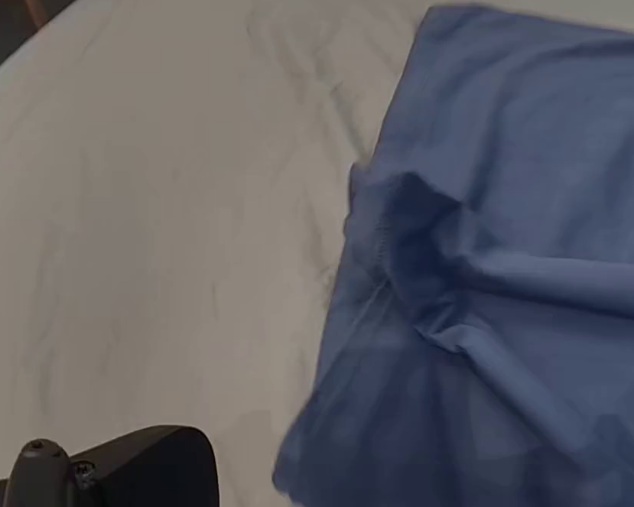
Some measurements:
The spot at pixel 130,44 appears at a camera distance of 40.5 cm.
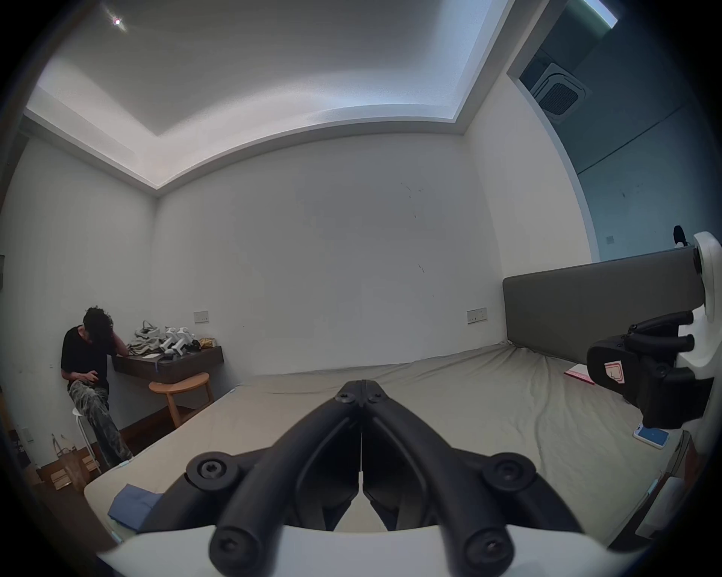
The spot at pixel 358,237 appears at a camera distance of 147.5 cm.
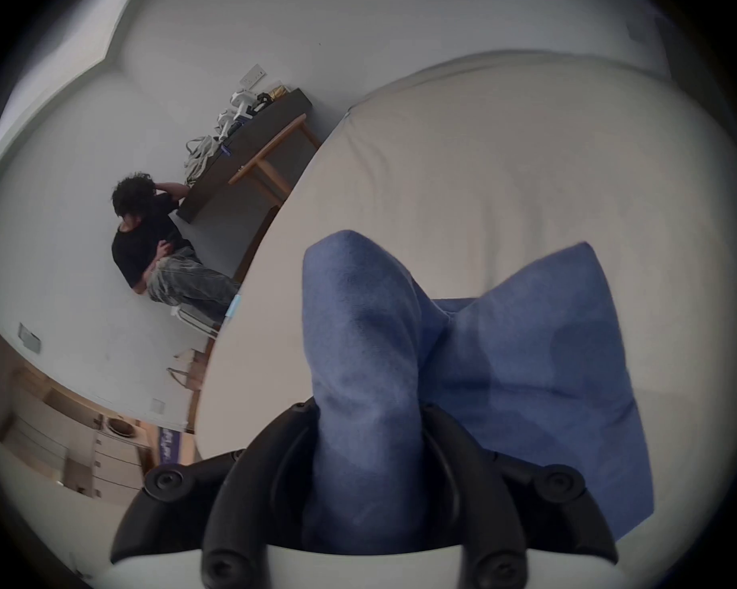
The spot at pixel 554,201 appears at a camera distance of 15.7 cm.
